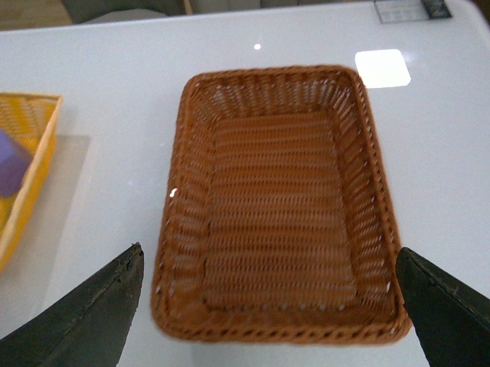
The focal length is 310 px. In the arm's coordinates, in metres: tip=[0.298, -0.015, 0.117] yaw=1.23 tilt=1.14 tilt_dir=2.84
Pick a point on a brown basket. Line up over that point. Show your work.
Brown basket: pixel (279, 244)
Going straight down, the gripper lands at: (273, 354)
Offset right in the image ~ 0.013 m
Offset up in the image ~ 0.117 m
Image right, in the arm's axes = (cos(yaw), sin(yaw)) = (cos(1.23), sin(1.23)) = (0.334, 0.942)
Image up, in the arm's axes = (-sin(yaw), cos(yaw)) = (-0.942, 0.334)
Move = offset right * image right + offset up * image up = 0.013 * (0.334, 0.942) + 0.117 * (-0.942, 0.334) = (-0.106, 0.051) m
Goal = tip + move = (0.298, -0.015) + (-0.106, 0.051) = (0.192, 0.036) m
Length of the move = sqrt((-0.106)**2 + 0.051**2) = 0.118 m
Already lined up (within 0.02 m)? 0.118 >= 0.02, so no
